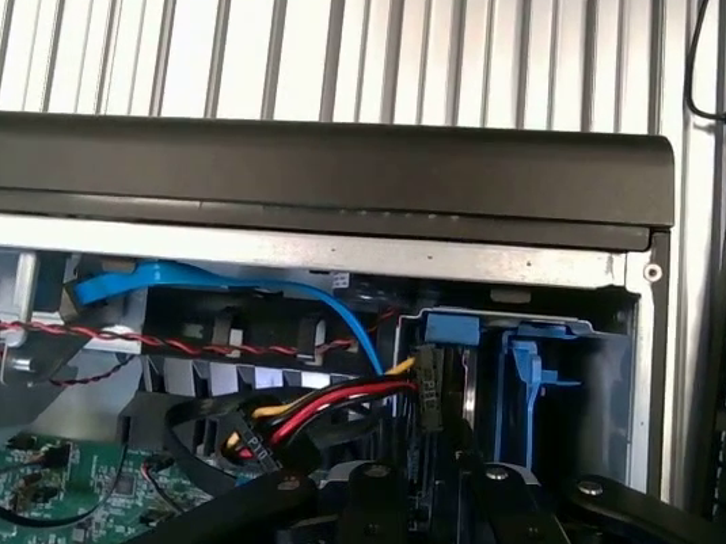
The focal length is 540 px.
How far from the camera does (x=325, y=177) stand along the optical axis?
0.525 ft

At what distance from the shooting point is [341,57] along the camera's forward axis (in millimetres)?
359

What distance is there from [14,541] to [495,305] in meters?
0.337

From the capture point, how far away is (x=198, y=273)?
0.177 meters

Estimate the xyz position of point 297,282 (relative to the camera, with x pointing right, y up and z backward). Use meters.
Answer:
(-0.024, -0.004, -0.196)

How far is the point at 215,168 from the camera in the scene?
166mm

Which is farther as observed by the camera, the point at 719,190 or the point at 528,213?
the point at 719,190

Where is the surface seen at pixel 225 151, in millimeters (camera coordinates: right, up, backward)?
(-42, 37, -166)

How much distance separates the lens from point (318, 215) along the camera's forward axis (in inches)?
6.29

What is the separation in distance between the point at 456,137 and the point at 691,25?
271mm

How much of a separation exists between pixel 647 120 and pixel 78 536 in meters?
0.429

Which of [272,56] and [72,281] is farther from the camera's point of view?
[272,56]

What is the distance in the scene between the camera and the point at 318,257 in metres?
0.158

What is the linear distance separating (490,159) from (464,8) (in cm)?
24.5

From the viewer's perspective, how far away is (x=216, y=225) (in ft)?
0.545

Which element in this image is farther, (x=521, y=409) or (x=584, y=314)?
(x=521, y=409)

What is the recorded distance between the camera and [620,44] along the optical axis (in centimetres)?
33.4

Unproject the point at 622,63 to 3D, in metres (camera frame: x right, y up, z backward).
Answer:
(0.164, 0.132, -0.332)

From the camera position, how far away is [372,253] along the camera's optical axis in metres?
0.156

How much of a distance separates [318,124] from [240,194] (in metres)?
0.033

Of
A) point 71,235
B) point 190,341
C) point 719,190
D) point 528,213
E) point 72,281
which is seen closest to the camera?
point 528,213

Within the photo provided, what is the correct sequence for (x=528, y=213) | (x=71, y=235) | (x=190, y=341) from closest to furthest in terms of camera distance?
(x=528, y=213) < (x=71, y=235) < (x=190, y=341)

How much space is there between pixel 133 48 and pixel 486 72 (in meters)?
0.244
